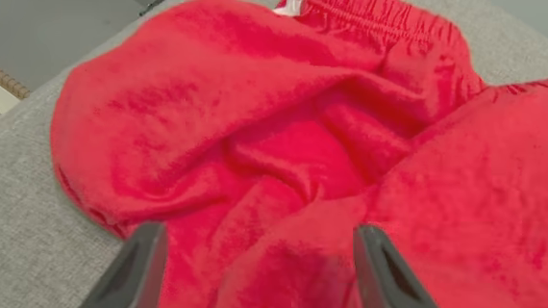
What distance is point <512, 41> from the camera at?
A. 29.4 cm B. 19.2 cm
A. 29.4 cm
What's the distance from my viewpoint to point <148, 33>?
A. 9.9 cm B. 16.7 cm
B. 16.7 cm
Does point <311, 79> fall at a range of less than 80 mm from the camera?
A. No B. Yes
A. No
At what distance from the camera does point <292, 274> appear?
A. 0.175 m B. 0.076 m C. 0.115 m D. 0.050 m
C. 0.115 m
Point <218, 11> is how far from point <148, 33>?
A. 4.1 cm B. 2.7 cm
B. 2.7 cm
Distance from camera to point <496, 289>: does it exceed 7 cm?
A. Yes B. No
A. Yes
